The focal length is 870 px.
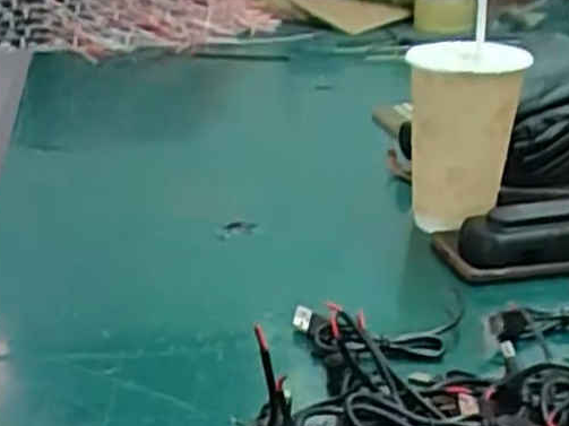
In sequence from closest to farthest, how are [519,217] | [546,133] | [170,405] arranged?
[170,405]
[519,217]
[546,133]

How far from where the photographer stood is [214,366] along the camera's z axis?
49.7 cm

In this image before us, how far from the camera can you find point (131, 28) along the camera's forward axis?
49.68 inches

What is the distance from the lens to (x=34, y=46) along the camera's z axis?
1.220 meters

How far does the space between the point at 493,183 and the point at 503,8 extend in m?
0.872

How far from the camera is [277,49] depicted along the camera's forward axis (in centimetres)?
126.4

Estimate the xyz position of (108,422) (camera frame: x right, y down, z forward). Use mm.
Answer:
(-92, 109, 444)

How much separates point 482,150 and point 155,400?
332mm

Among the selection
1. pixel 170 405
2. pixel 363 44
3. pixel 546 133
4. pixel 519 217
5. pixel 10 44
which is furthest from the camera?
pixel 363 44

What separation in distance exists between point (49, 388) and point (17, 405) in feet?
0.068

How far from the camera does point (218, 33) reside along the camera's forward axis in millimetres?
1363

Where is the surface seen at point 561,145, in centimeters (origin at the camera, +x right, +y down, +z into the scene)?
(23.5, -5.7, 74.7)

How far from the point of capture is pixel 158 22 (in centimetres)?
127.1

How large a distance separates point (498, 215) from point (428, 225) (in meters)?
0.085

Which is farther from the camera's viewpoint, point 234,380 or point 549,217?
point 549,217

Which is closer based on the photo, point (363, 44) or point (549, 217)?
point (549, 217)

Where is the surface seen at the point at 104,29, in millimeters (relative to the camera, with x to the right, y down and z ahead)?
(-265, -269, 1283)

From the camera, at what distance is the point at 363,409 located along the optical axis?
358 mm

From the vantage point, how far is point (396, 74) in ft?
4.213

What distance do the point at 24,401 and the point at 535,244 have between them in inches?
14.67

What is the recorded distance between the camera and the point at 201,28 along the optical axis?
4.398 ft

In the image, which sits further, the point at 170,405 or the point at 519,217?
the point at 519,217

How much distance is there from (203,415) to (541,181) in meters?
0.425
